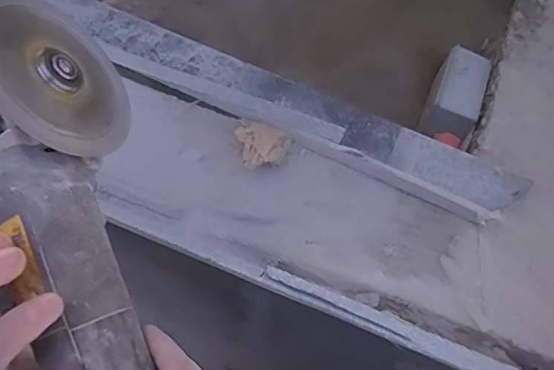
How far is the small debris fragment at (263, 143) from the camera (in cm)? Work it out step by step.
Edges: (237, 140), (292, 140)
Actual size ≈ 6.0 cm
Size in the image = 292 − 237 = 55 px
Focal length ≈ 510 px
Depth = focal length × actual size ÷ size in the image = 510 × 6.0 ÷ 55 = 55.6 cm
